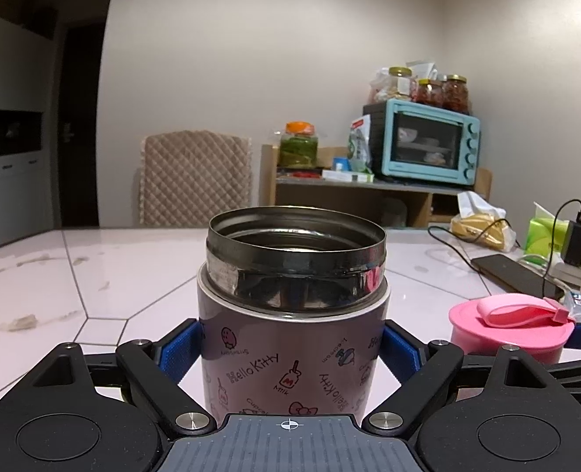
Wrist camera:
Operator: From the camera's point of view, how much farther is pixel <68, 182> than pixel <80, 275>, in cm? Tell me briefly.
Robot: Approximately 213.4 centimeters.
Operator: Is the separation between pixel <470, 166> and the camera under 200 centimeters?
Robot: yep
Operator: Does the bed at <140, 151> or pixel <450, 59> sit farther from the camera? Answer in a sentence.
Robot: I can't answer that: there isn't a bed in the photo.
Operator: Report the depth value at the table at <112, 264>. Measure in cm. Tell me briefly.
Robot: Approximately 40.0 centimeters.
